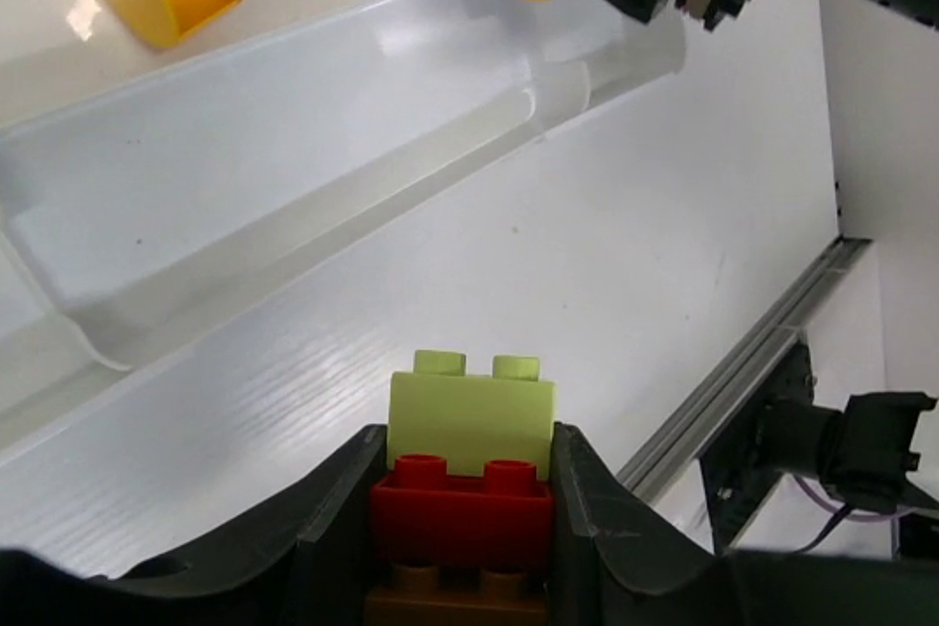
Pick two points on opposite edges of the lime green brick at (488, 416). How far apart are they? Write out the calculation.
Actual size ≈ 3.2 cm
Edges: (390, 407), (552, 423)
Size in the image = √((552 - 390)² + (423 - 407)²) = 163 px
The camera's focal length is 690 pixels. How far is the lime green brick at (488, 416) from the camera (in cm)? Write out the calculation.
Distance from the camera = focal length × actual size / size in the image = 690 × 3.2 / 163 = 13.5 cm
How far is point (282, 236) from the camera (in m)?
0.286
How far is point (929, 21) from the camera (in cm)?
19.9
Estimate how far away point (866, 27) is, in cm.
63.6
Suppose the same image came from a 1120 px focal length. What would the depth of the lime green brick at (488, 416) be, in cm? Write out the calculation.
Distance from the camera = focal length × actual size / size in the image = 1120 × 3.2 / 163 = 22.0 cm
